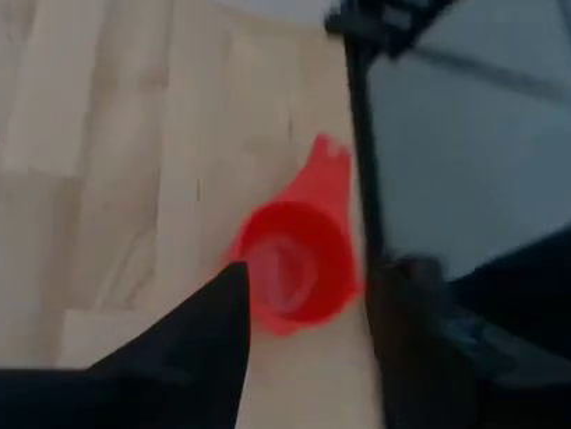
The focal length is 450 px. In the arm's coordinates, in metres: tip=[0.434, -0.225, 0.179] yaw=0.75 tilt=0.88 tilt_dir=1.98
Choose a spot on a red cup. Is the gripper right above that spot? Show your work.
Red cup: at (293, 248)
Spot straight below the gripper: (180, 375)
Gap right in the picture ≈ 0.064 m
Gap up in the picture ≈ 0.080 m
Picture right, in the arm's axes = (cos(yaw), sin(yaw)) = (cos(0.75), sin(0.75)) = (0.732, 0.682)
Picture up, in the arm's axes = (-sin(yaw), cos(yaw)) = (-0.682, 0.732)
Move = gap right × picture right + gap up × picture up = 0.064 × (0.732, 0.682) + 0.080 × (-0.682, 0.732) = (-0.008, 0.102) m
New position = tip + move = (0.434, -0.225) + (-0.008, 0.102) = (0.426, -0.123) m
Distance to move = √((-0.008)² + 0.102²) = 0.102 m
Lined up (within 0.02 m)? 0.102 ≥ 0.02, so no
